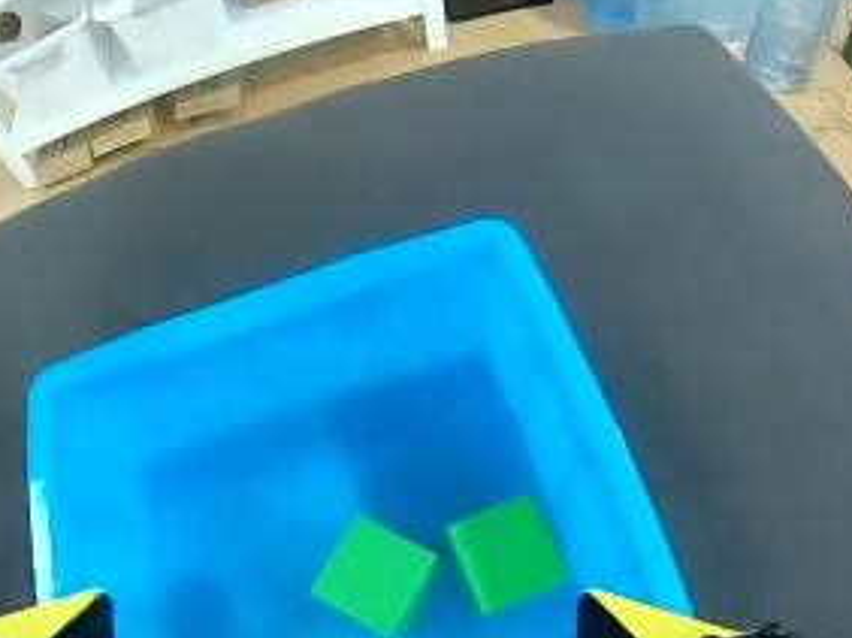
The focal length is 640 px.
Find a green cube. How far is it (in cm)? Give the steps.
Location: (379, 572)
Edge pixels: (334, 553), (419, 600)
Size in pixels = √((419 − 334)² + (600 − 553)²) = 97 px
Real size ≈ 3.0 cm
Distance from the camera = focal length × real size ÷ size in pixels = 640 × 3.0 ÷ 97 = 19.8 cm
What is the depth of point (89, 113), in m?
1.316
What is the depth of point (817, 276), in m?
0.245
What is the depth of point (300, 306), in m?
0.190
